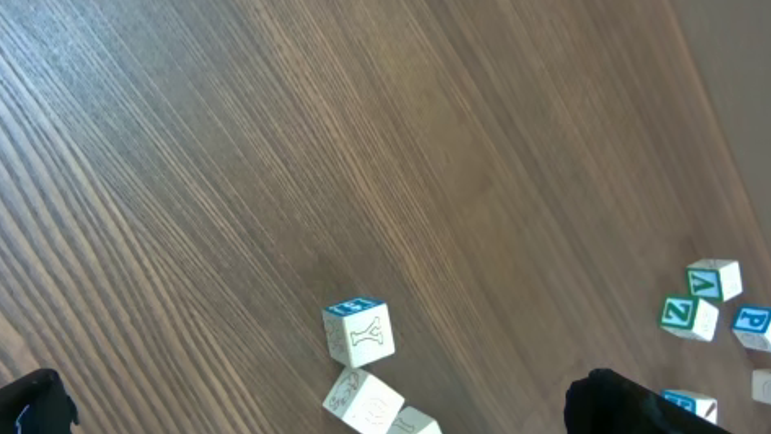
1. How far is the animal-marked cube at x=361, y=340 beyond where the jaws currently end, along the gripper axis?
approx. 165 millimetres
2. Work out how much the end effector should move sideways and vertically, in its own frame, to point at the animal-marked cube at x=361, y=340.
right 20 millimetres, down 125 millimetres
